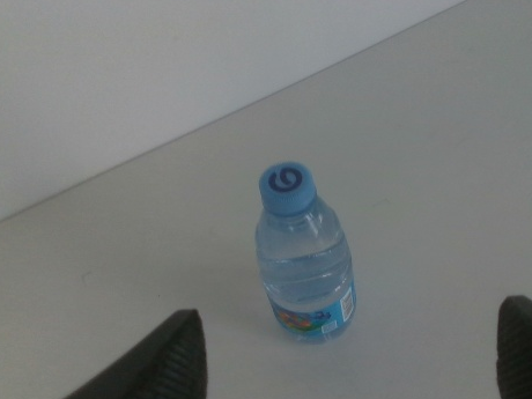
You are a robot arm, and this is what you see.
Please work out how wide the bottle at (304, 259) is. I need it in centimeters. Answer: Looks like 6 centimeters.
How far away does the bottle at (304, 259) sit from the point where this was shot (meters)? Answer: Maybe 0.33 meters.
